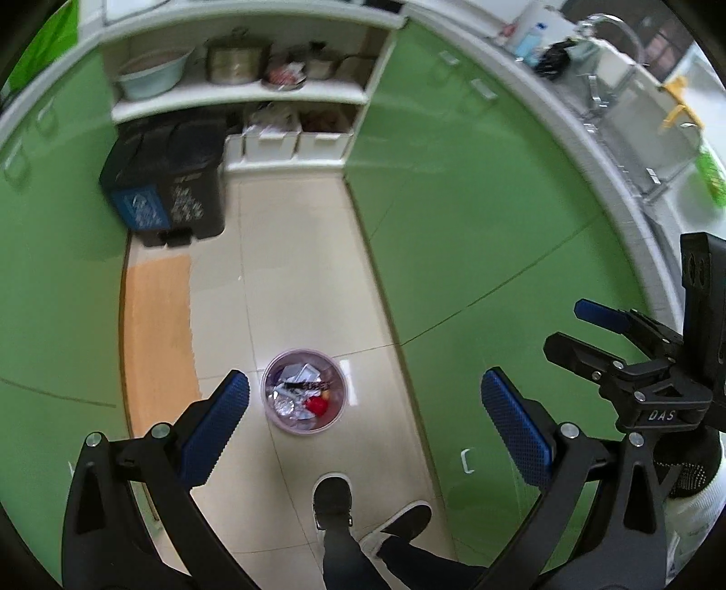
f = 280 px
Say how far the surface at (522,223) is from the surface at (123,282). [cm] I get 116.9 centimeters.
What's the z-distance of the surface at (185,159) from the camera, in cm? About 58.8 centimeters.
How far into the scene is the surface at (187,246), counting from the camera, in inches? I'd say 34.1 inches.
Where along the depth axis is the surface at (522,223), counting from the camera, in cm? Roughly 40.4 centimeters from the viewpoint.
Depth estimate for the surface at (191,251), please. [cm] The depth is 86.5 centimeters.
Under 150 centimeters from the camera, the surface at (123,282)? yes
